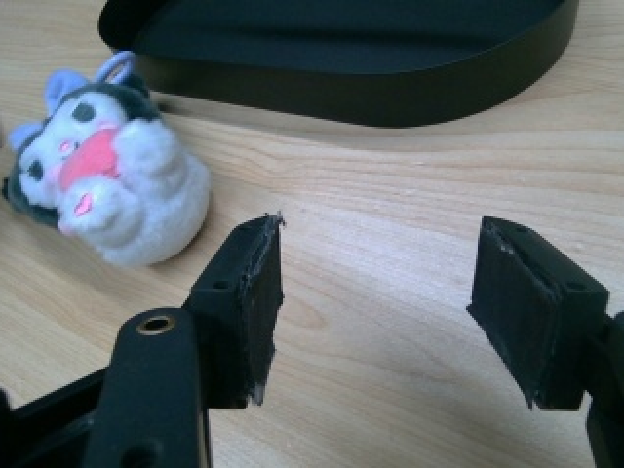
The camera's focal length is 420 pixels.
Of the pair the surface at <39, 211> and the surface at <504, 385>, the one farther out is the surface at <39, 211>.
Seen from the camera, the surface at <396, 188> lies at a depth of 17.3 centimeters.
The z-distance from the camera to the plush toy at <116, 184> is 16.4 centimeters.
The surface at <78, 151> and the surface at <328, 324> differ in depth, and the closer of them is the surface at <328, 324>.
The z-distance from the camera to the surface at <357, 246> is 16.4 centimeters.
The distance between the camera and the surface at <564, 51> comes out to 18.5 centimeters.
